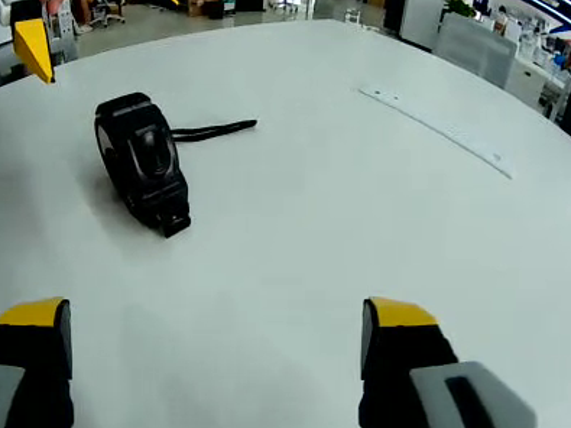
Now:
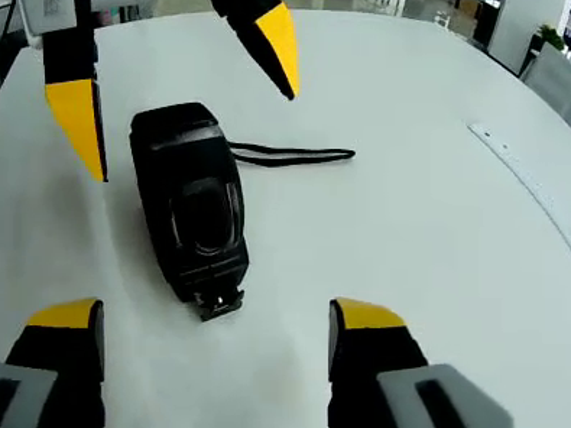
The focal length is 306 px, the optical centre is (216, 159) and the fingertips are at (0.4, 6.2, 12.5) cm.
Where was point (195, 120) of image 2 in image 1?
[139, 99]
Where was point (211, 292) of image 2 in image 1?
[167, 212]
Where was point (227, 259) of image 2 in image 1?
[172, 183]
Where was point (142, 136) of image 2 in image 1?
[106, 112]
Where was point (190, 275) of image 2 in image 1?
[149, 198]
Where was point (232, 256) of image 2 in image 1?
[175, 181]
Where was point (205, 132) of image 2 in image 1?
[147, 103]
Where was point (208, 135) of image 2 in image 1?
[149, 104]
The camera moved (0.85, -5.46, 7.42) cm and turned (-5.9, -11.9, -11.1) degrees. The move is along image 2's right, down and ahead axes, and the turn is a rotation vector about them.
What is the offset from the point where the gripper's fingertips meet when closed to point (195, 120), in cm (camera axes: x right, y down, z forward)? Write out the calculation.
Same point in image 1: (139, 99)
Lens distortion: too large to triangulate
Depth ≈ 14.0 cm
Right of the camera = (x − centre x) × depth ÷ focal length = (195 − 216) × 14.0 ÷ 306 = -1.0 cm
Down from the camera = (y − centre y) × depth ÷ focal length = (120 − 159) × 14.0 ÷ 306 = -1.8 cm
Offset = (right, down, depth) − fingertips = (-1.0, -1.8, 14.0) − (0.4, 6.2, 12.5) = (-1.4, -8.0, 1.5) cm
Is that point where the fingertips would close? no
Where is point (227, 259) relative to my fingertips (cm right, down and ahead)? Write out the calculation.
Same point in image 1: (172, 183)
Lens distortion: small
Corrected for the turn = (172, 183) rotated by (5.9, 11.9, 11.1) degrees = (235, 149)
Disparity in y = 149 − 259 = -110 px
Pixels from centre = 149 − 159 = -10 px
Depth = (focal length × move down − pixels from centre × move ahead) ÷ disparity = (306 × (-5.46) − (-10) × 7.42) ÷ (-110) = (-1670.76 − (-74.2)) ÷ (-110) = -1596.56 ÷ (-110) = 14.5 cm
Right of the camera ≈ 0.5 cm
Down from the camera ≈ 4.9 cm
Offset = (right, down, depth) − fingertips = (0.5, 4.9, 14.5) − (0.4, 6.2, 12.5) = (0.1, -1.3, 2.0) cm
Is that point where the fingertips would close? no
